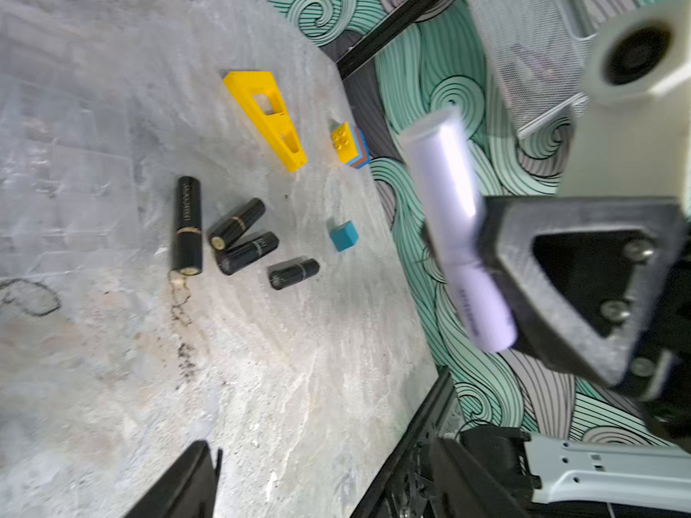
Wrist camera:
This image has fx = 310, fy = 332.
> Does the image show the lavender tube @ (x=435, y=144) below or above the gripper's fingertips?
above
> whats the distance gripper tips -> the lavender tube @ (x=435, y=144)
9.2 centimetres
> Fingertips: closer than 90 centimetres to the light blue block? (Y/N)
Y
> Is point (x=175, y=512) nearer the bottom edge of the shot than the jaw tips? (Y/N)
Y
